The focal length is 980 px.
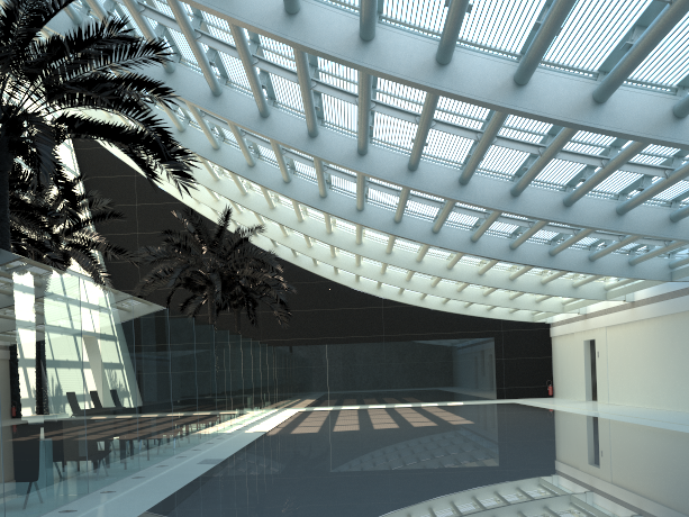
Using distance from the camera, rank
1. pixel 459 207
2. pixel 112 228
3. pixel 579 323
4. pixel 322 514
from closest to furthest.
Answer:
pixel 322 514
pixel 459 207
pixel 579 323
pixel 112 228

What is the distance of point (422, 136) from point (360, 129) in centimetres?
128

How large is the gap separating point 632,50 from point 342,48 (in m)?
3.45

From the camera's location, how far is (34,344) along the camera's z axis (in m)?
9.99

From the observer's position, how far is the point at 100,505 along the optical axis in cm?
1061

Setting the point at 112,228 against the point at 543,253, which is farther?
the point at 112,228

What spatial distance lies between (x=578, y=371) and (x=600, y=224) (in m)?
20.6

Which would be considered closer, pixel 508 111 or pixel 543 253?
pixel 508 111

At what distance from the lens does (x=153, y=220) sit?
43293mm

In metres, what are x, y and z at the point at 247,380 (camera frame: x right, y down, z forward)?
(-2.98, 3.76, 29.98)

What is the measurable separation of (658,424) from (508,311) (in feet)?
67.9

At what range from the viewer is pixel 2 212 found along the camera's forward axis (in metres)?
12.5

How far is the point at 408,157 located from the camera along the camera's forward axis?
18.2 meters

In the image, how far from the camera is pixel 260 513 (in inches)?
383

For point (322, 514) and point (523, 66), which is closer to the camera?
point (322, 514)

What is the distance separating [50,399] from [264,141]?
39.0 feet

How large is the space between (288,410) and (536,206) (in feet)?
75.8

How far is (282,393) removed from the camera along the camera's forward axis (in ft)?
135

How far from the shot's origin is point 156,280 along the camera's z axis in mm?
29381

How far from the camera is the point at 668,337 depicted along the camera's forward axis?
88.4 feet

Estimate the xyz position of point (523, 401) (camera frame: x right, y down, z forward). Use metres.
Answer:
(7.18, 5.76, 39.15)

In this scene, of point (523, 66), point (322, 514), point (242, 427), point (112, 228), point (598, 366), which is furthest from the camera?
point (112, 228)

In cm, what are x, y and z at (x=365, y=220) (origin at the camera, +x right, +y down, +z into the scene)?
(51, -89, 2421)
